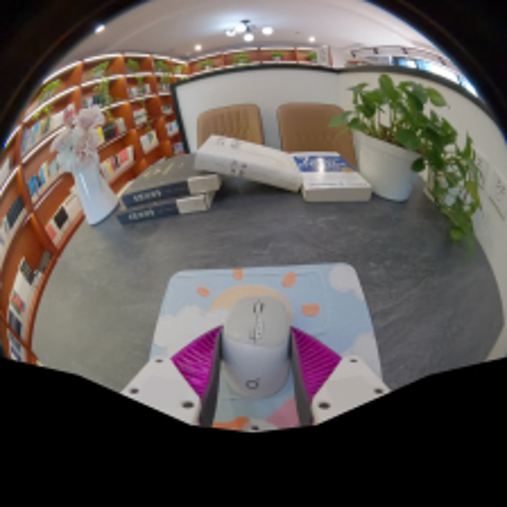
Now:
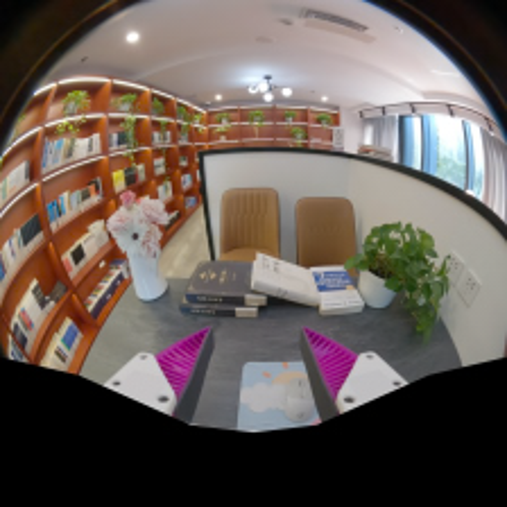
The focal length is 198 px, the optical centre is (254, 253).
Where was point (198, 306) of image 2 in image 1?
[135, 209]
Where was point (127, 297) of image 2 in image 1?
[81, 228]
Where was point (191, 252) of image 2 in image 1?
hidden
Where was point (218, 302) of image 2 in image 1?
[157, 197]
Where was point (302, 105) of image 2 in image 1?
[288, 46]
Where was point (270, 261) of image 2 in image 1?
[228, 140]
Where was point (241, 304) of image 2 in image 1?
[185, 194]
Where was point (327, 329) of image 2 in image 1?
[315, 218]
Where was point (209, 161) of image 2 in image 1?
[182, 90]
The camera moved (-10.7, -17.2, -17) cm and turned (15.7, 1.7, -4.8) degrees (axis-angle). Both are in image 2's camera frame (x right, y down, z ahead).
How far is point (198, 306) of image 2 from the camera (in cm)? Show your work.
Match in image 1: (135, 209)
Lens distortion: too large to triangulate
Depth by eye ≈ 55.1 cm
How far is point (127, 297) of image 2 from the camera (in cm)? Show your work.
Match in image 1: (81, 228)
Lens distortion: too large to triangulate
Depth by eye ≈ 61.6 cm
